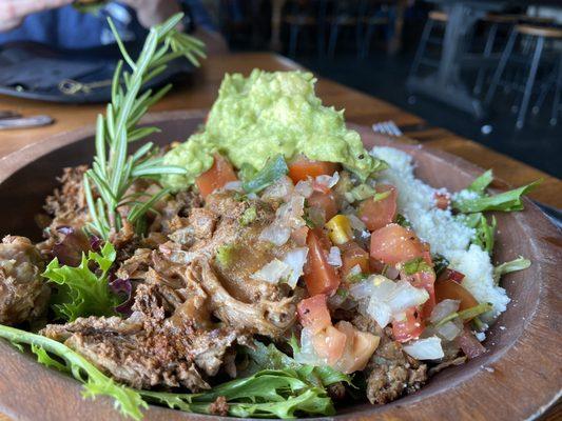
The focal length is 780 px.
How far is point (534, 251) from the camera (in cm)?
27.4
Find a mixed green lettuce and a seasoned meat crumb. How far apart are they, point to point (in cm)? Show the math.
Mixed green lettuce: pixel (489, 201), depth ≈ 30.5 cm
Seasoned meat crumb: pixel (389, 366), depth ≈ 23.9 cm
Difference across the image ≈ 7.0 cm
Depth difference = 30.5 - 23.9 = 6.6 cm
Total distance = sqrt(difference across the image^2 + depth difference^2) = sqrt(7.0^2 + 6.6^2) = 9.6 cm
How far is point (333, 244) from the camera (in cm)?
25.8
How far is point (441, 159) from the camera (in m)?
0.34
